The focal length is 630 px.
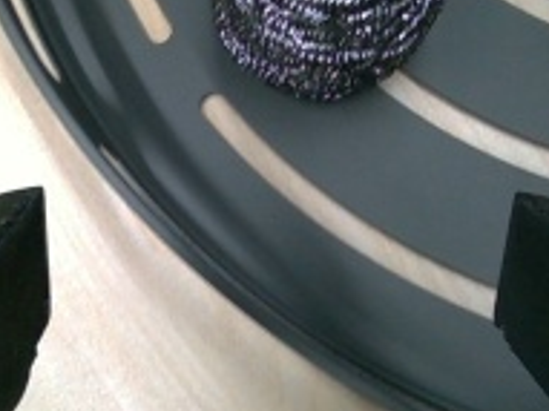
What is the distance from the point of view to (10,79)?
179 mm

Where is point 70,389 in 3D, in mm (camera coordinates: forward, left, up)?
(173, 57, -52)

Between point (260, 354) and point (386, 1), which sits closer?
point (386, 1)

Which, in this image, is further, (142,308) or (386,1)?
(142,308)

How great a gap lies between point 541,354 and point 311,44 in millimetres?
82

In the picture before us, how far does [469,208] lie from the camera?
17.4cm

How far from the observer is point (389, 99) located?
0.579 ft

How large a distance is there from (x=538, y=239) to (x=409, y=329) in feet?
0.28

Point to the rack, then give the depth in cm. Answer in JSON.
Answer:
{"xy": [521, 76], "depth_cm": 17.6}

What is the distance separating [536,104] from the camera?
17.6 cm

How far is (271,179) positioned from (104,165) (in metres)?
0.05

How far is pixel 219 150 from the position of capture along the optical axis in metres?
0.18

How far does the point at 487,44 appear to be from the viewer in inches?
6.97

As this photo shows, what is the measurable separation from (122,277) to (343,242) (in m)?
0.06

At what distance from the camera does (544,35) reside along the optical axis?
17.7 cm

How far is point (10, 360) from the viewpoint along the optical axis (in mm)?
80

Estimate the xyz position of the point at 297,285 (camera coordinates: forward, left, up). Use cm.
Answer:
(17.2, -0.6, -2.2)
